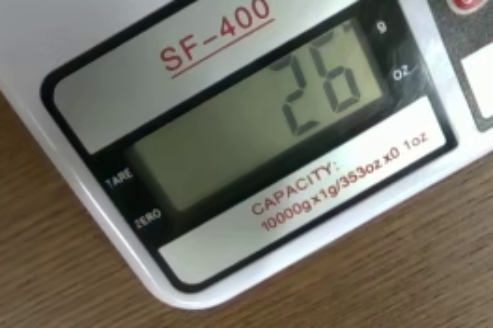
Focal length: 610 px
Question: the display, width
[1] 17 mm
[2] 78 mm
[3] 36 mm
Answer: [1]

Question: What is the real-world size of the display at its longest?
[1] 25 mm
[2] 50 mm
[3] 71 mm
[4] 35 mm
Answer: [2]

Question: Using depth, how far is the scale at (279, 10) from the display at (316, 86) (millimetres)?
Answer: 17 mm

